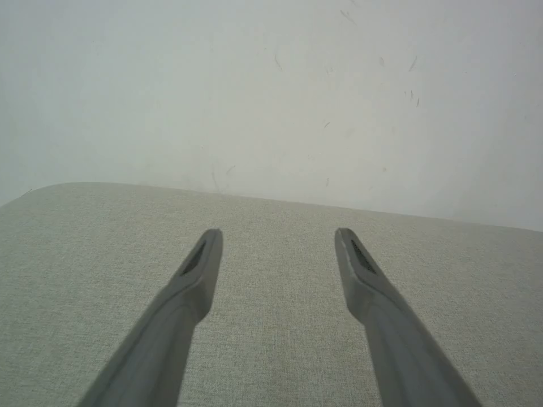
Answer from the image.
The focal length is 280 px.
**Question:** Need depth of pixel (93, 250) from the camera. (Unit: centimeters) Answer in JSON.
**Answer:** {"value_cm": 31.8}

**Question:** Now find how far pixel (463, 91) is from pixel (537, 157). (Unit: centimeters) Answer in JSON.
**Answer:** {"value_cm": 27.3}

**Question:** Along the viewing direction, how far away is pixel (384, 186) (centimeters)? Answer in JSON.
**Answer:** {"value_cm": 66.2}

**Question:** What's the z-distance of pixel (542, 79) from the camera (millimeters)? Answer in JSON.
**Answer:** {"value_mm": 546}

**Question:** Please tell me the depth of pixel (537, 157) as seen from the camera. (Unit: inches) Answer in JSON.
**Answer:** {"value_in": 24.3}

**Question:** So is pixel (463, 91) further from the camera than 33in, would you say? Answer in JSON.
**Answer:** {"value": false}

